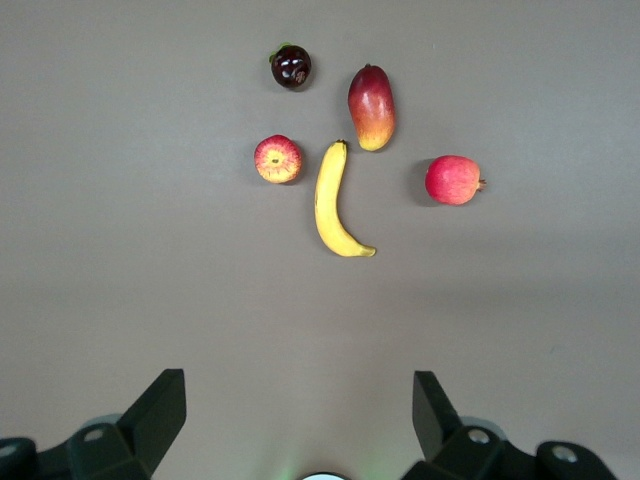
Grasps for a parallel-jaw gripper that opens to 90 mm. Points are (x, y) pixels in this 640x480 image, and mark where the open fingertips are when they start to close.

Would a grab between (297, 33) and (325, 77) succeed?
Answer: No

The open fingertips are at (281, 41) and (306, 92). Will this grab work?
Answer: Yes

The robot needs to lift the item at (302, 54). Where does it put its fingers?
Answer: [[270, 82], [315, 54]]

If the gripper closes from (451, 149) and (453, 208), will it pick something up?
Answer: Yes

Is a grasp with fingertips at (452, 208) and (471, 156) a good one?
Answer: Yes

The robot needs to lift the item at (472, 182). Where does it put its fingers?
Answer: [[450, 209], [452, 149]]

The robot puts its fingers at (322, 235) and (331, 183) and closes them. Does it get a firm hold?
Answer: No

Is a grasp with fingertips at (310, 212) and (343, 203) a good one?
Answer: Yes

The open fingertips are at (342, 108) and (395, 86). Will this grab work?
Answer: Yes

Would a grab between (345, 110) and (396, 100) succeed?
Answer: Yes

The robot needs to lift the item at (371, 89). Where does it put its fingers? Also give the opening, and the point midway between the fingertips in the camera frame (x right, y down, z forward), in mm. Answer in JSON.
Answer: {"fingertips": [[344, 115], [399, 100]], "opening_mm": 87, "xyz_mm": [74, -208, 592]}

